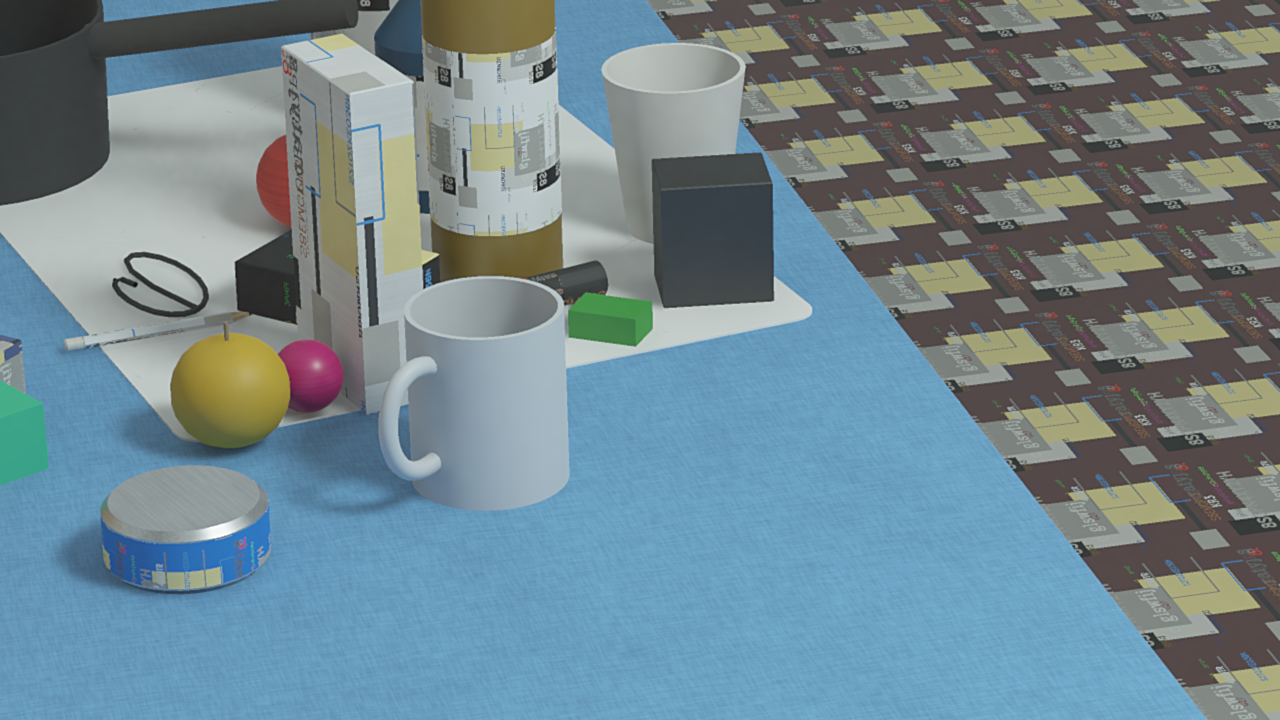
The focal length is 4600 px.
closest between the can at (x=185, y=529) and the cup at (x=668, y=114): the can
3D dist the cup at (x=668, y=114) to the can at (x=185, y=529): 0.5 metres
depth reading for the mug at (x=481, y=394): 2.4 metres
Euclidean distance the mug at (x=481, y=394) to pixel (x=667, y=181): 0.3 metres
